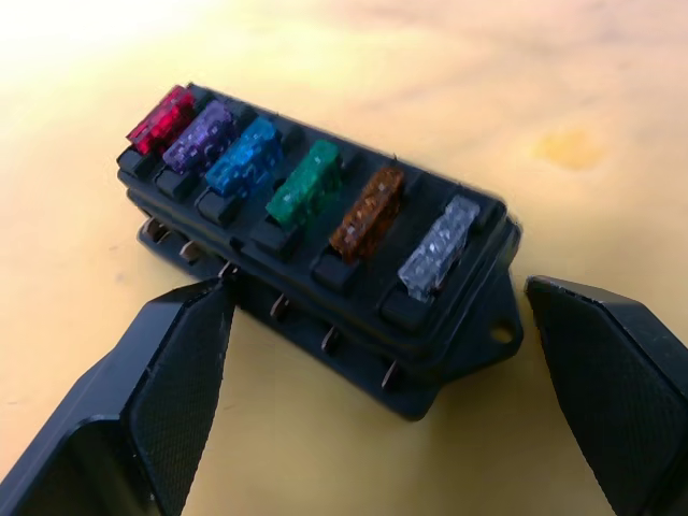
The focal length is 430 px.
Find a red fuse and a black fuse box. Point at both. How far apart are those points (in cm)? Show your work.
Red fuse: at (161, 128), depth ≈ 12.3 cm
Black fuse box: at (349, 314), depth ≈ 8.6 cm
Difference in the image plane ≈ 7.2 cm
Depth difference = 12.3 - 8.6 = 3.7 cm
Straight-line distance = sqrt(difference in the image plane^2 + depth difference^2) = sqrt(7.2^2 + 3.7^2) = 8.1 cm
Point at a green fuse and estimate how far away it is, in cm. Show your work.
Location: (299, 198)
Edges: (280, 224), (338, 151)
Span in pixels = sqrt((338 - 280)^2 + (224 - 151)^2) = 93 px
True span ≈ 2.1 cm
Depth = focal length * true span / span in pixels = 430 * 2.1 / 93 = 9.7 cm
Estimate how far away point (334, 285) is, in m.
0.086
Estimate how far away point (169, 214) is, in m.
0.113
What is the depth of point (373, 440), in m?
0.099
